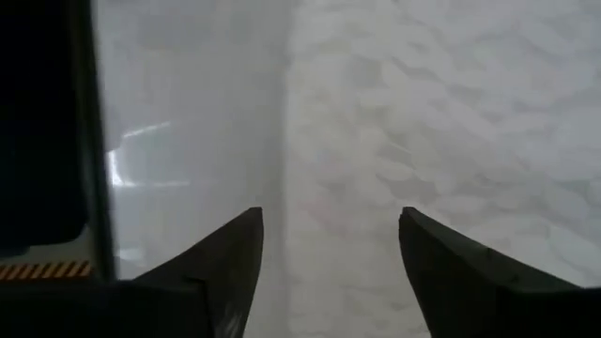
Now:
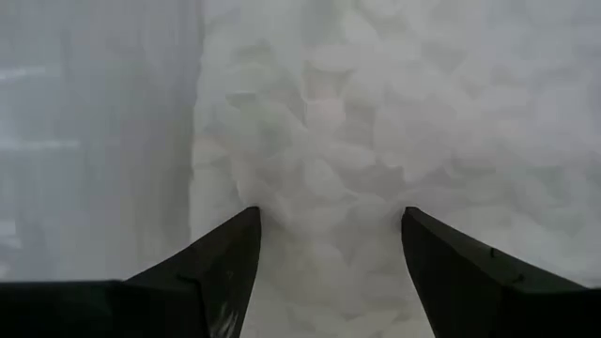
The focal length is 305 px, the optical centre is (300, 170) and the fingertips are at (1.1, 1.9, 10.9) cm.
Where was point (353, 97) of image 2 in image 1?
[393, 126]
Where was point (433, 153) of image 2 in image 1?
[463, 170]
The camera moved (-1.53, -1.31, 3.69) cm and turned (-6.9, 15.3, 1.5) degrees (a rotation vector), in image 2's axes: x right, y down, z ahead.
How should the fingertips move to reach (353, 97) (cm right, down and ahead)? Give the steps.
Same point in image 1: (393, 126)
Lens distortion: small
Without the rotation = (393, 126) rotated by (6.9, -15.3, -1.5) degrees = (308, 89)
Shift in x = 308 - 353 = -45 px
Pixels from centre = 308 - 300 = 8 px
Depth = (focal length * move right - pixels from centre * move ahead) / shift = (305 * (-1.53) - 8 * 3.69) / (-45) = (-466.65 - 29.52) / (-45) = -496.17 / (-45) = 11.0 cm
Right of the camera = (x - centre x) * depth / focal length = (353 - 300) * 11.0 / 305 = 1.9 cm
Down from the camera = (y - centre y) * depth / focal length = (97 - 170) * 11.0 / 305 = -2.6 cm
From the fingertips = (right, down, depth) - fingertips = (1.9, -2.6, 11.0) - (1.1, 1.9, 10.9) = (0.8, -4.5, 0.1) cm
Between the fingers? no
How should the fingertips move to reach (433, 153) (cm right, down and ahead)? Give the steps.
Same point in image 1: (463, 170)
Lens distortion: small
Without the rotation = (463, 170) rotated by (6.9, -15.3, -1.5) degrees = (370, 132)
Shift in x = 370 - 433 = -63 px
Pixels from centre = 370 - 300 = 70 px
Depth = (focal length * move right - pixels from centre * move ahead) / shift = (305 * (-1.53) - 70 * 3.69) / (-63) = (-466.65 - 258.3) / (-63) = -724.95 / (-63) = 11.5 cm
Right of the camera = (x - centre x) * depth / focal length = (433 - 300) * 11.5 / 305 = 5.0 cm
Down from the camera = (y - centre y) * depth / focal length = (153 - 170) * 11.5 / 305 = -0.6 cm
From the fingertips = (right, down, depth) - fingertips = (5.0, -0.6, 11.5) - (1.1, 1.9, 10.9) = (3.9, -2.5, 0.6) cm
Between the fingers? no
